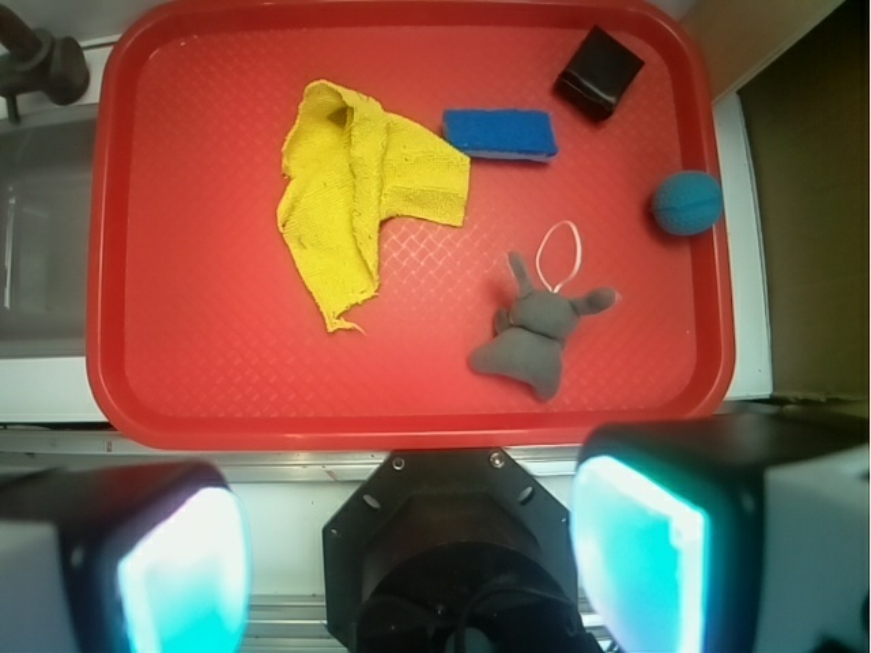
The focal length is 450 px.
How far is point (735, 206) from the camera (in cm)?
30.5
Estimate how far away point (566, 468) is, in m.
0.29
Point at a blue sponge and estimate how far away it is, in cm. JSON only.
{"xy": [502, 132], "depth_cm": 27.8}
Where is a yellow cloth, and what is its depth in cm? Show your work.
Location: (357, 197)
Endpoints: (321, 315), (399, 116)
Apparent size = √((399 - 321)² + (315 - 116)²) = 214 px
Physical size ≈ 13.3 cm
Depth = focal length · physical size / apparent size = 450 · 13.3 / 214 = 28.0 cm
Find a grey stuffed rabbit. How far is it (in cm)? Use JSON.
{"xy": [534, 333], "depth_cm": 25.5}
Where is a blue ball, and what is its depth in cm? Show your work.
Location: (687, 203)
Endpoints: (652, 203), (721, 203)
Apparent size = 721 - 652 = 69 px
Physical size ≈ 4.0 cm
Depth = focal length · physical size / apparent size = 450 · 4.0 / 69 = 26.1 cm
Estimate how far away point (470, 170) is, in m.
0.29
